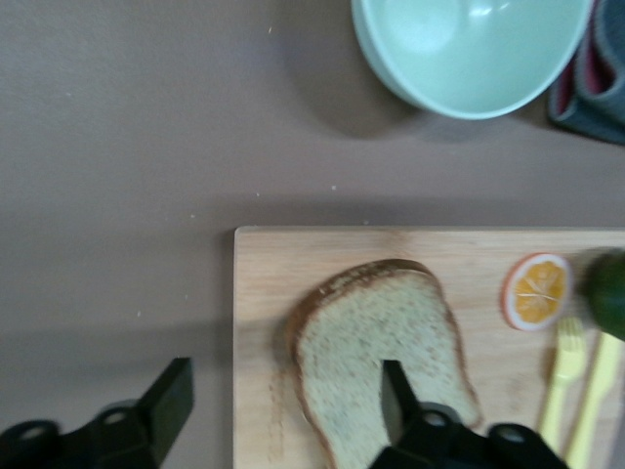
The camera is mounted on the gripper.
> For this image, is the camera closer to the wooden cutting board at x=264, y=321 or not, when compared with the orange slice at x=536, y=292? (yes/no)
yes
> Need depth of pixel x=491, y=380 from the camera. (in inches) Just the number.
11.1
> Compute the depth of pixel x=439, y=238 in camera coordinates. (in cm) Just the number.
24.4
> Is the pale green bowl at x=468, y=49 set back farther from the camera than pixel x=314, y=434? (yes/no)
no
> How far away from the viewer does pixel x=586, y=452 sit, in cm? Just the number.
32.7
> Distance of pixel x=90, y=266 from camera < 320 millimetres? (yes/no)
yes
